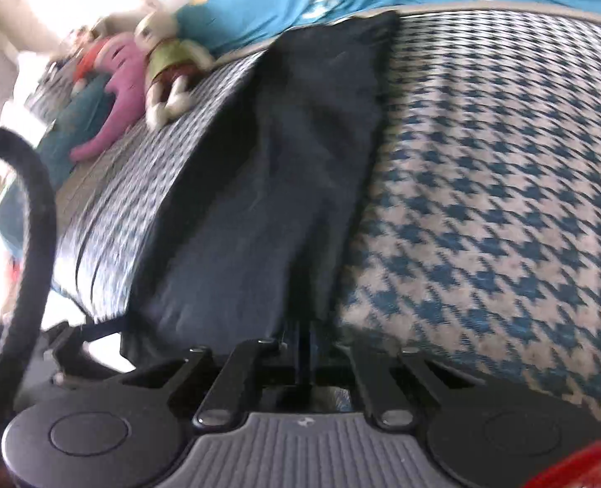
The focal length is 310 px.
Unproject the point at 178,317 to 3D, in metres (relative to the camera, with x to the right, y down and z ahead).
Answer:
(-0.094, 0.056, 0.222)

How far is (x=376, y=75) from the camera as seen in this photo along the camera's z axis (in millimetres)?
254

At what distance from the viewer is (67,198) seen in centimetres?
56.3

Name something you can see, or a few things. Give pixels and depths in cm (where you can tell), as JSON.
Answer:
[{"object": "garment", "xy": [269, 215], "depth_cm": 23.0}, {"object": "black cable", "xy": [32, 215]}]

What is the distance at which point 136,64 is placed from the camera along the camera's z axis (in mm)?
568

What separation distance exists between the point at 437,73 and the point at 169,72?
50.5cm

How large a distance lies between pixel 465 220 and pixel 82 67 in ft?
3.130

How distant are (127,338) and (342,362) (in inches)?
9.21

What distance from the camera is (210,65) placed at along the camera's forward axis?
534 mm

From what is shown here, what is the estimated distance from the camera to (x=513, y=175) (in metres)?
0.163

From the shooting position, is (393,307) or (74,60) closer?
(393,307)

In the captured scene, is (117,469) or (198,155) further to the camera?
(198,155)

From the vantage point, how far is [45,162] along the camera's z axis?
0.535 m

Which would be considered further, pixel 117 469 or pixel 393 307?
pixel 393 307

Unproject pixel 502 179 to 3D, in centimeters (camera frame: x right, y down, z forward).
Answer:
(12.9, -4.2, 16.5)

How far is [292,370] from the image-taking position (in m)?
0.088

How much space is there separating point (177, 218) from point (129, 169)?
0.296 metres

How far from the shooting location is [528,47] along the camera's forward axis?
206 millimetres
